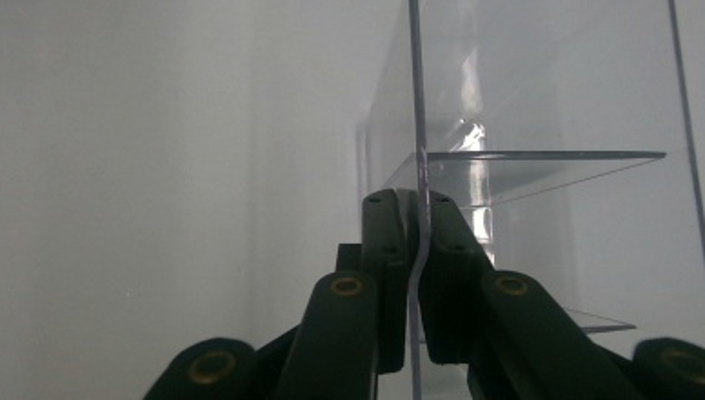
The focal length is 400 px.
Q1. distance from camera to the wall at (158, 135) in cm?
A1. approx. 17.9cm

Q2. distance from the wall at (158, 135) to pixel (318, 220) in cm?
A2. approx. 8.2cm

Q3. Calculate the distance from pixel (233, 46) to pixel (135, 384). Use cm.
A3. approx. 15.5cm

